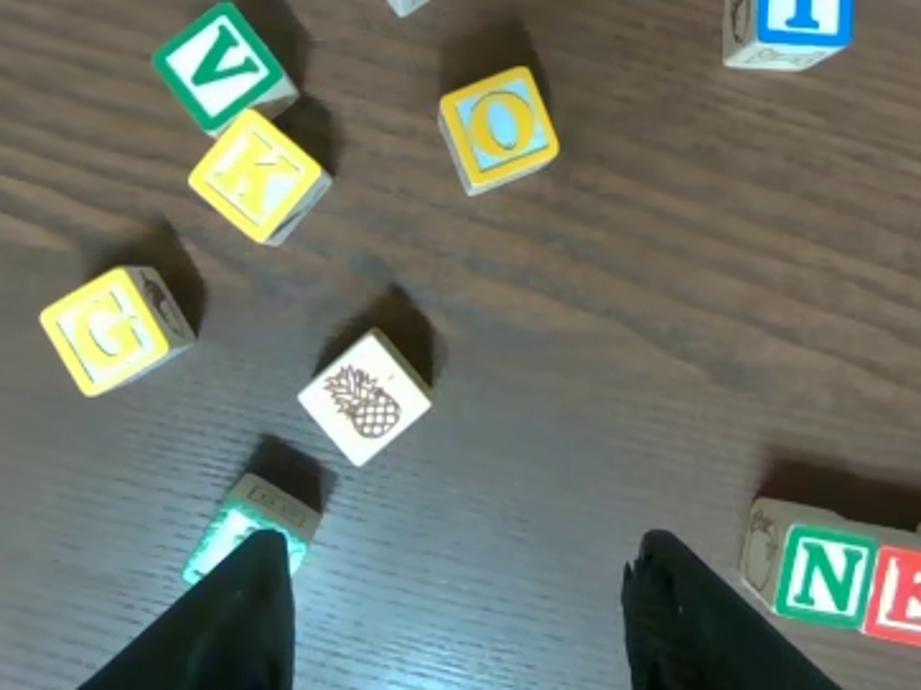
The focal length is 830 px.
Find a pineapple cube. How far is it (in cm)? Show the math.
Location: (367, 393)
Opposite edges: (323, 433), (407, 363)
Apparent span = √((407 - 323)² + (433 - 363)²) = 109 px
Physical span ≈ 3.3 cm
Distance = focal length × physical span / apparent span = 830 × 3.3 / 109 = 25.1 cm
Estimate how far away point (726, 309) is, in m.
0.286
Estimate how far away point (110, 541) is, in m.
0.280
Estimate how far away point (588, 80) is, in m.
0.283
